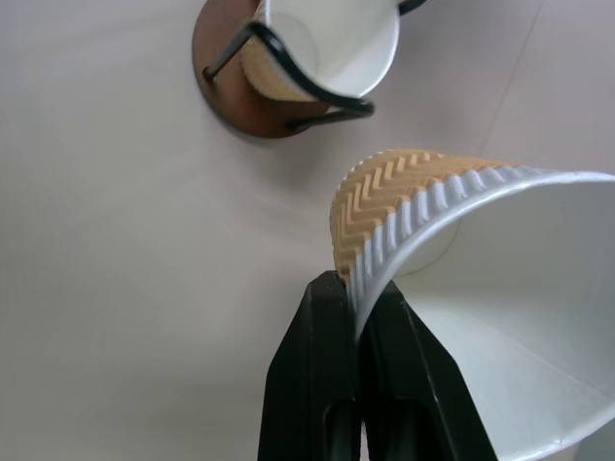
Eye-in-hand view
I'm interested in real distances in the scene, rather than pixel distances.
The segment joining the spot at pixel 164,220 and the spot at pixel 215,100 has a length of 3 inches.
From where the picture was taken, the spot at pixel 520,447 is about 4 inches away.
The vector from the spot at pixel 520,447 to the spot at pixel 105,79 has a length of 10 inches.
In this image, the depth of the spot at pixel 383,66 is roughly 8 inches.
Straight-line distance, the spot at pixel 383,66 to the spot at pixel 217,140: 5 inches.
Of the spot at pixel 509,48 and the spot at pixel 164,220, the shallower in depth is the spot at pixel 164,220.
